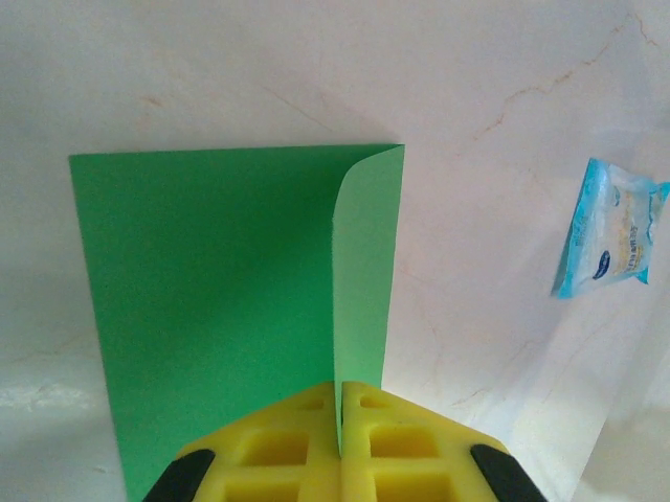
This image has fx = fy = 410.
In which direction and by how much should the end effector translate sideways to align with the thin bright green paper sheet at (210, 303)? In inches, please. left: 1.3 inches
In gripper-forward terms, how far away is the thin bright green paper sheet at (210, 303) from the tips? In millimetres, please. 21 millimetres
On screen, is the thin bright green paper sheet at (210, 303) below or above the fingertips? above
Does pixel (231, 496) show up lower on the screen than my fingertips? yes
